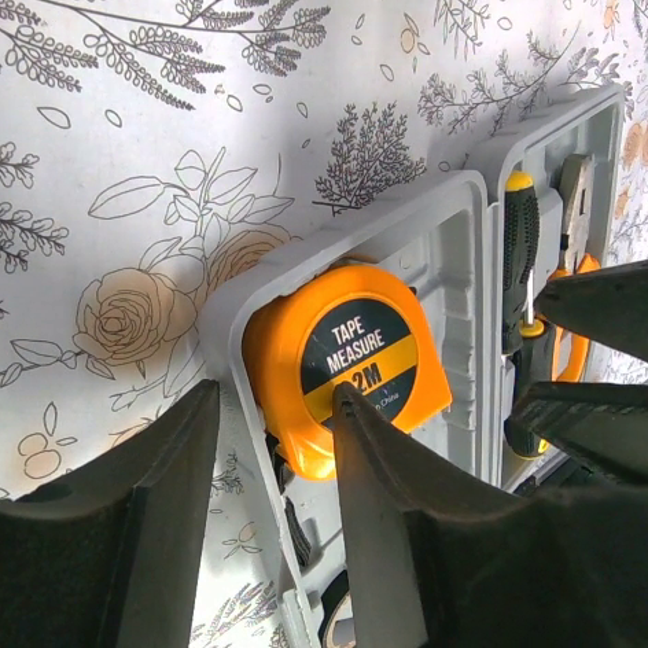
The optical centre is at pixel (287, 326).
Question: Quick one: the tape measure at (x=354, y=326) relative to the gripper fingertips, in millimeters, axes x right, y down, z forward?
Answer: (23, -18, 3)

